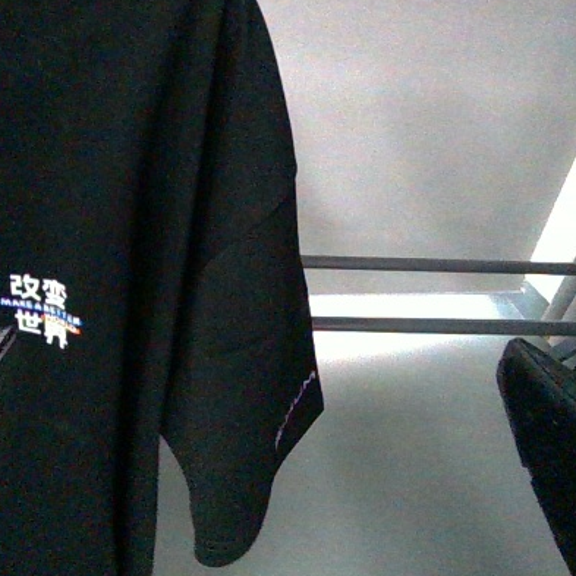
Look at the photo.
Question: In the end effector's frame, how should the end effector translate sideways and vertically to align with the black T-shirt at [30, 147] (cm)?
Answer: It's 9.0 centimetres left and 3.0 centimetres down.

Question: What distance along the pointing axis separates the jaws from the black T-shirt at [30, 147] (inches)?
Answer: Still 6.9 inches.

